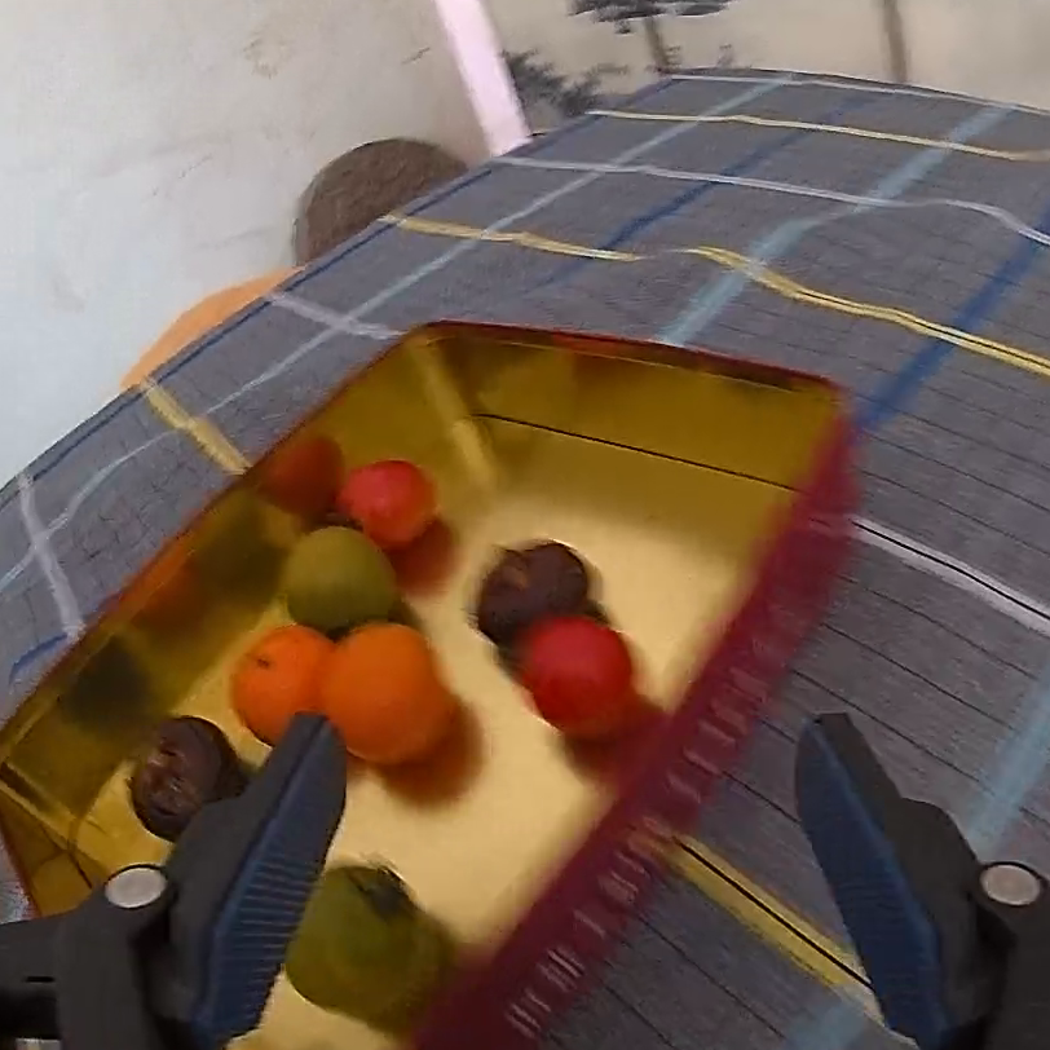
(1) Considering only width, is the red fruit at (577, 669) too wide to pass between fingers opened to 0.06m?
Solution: no
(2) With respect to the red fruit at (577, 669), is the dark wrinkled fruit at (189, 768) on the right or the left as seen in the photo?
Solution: left
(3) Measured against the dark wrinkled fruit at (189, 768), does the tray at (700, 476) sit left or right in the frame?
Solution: right
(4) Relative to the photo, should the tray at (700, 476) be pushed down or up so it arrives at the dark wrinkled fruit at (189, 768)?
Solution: down
